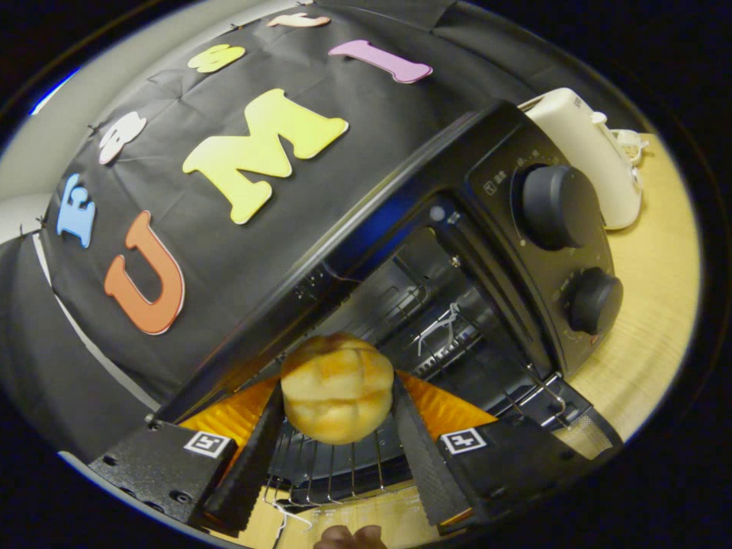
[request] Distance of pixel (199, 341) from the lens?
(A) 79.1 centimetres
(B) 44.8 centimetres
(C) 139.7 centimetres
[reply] B
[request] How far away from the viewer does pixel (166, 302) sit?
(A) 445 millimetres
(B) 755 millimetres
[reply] A
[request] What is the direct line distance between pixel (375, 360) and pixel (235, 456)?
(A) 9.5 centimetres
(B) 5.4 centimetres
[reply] A
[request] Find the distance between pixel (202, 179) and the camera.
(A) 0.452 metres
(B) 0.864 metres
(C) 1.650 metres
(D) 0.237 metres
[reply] A
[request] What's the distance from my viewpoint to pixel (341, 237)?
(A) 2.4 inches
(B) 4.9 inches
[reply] A
